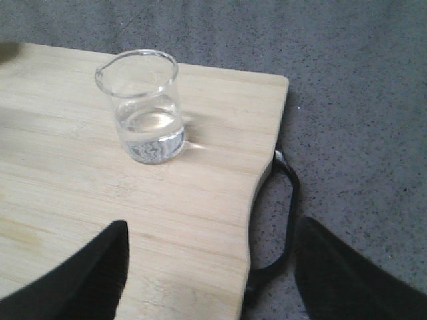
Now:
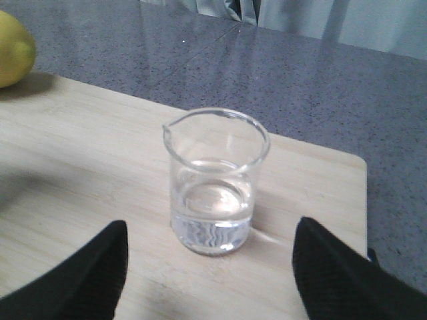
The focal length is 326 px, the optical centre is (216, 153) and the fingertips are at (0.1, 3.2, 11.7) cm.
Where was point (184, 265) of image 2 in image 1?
[134, 172]
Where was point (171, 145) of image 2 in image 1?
[104, 85]
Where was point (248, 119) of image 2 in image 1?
[160, 53]
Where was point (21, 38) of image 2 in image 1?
out of view
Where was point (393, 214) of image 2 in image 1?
[311, 118]
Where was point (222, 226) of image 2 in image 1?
[159, 140]
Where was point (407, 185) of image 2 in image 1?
[328, 94]
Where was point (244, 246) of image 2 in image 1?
[180, 154]
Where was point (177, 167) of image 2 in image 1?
[116, 102]
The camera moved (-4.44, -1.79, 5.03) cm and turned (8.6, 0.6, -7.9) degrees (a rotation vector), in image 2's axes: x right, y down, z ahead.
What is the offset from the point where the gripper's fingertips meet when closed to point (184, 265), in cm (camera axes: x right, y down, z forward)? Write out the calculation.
In image 1: (134, 172)
Lens distortion: small
With the camera's turn undone = (134, 172) rotated by (-8.6, -0.6, 7.9) degrees = (124, 210)
Parallax in x = 124 - 184 = -60 px
Pixels from centre = 124 - 216 = -92 px
Depth = (focal length · move right - pixels from centre · move ahead) / parallax = (326 · (-4.44) - (-92) · 5.03) / (-60) = (-1447.44 - (-462.76)) / (-60) = -984.68 / (-60) = 16.4 cm
Right of the camera = (x - centre x) · depth / focal length = (184 - 216) · 16.4 / 326 = -1.6 cm
Down from the camera = (y - centre y) · depth / focal length = (265 - 153) · 16.4 / 326 = 5.6 cm
Offset = (right, down, depth) - fingertips = (-1.6, 5.6, 16.4) - (0.1, 3.2, 11.7) = (-1.7, 2.4, 4.7) cm
Would the fingertips close on that exact spot? no
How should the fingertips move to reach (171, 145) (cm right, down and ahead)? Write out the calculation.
In image 1: (104, 85)
Lens distortion: small
With the camera's turn undone = (104, 85) rotated by (-8.6, -0.6, 7.9) degrees = (110, 120)
Parallax in x = 110 - 171 = -61 px
Pixels from centre = 110 - 216 = -106 px
Depth = (focal length · move right - pixels from centre · move ahead) / parallax = (326 · (-4.44) - (-106) · 5.03) / (-61) = (-1447.44 - (-533.18)) / (-61) = -914.26 / (-61) = 15.0 cm
Right of the camera = (x - centre x) · depth / focal length = (171 - 216) · 15.0 / 326 = -2.1 cm
Down from the camera = (y - centre y) · depth / focal length = (145 - 153) · 15.0 / 326 = -0.4 cm
Offset = (right, down, depth) - fingertips = (-2.1, -0.4, 15.0) - (0.1, 3.2, 11.7) = (-2.2, -3.6, 3.3) cm
Would the fingertips close on that exact spot? no
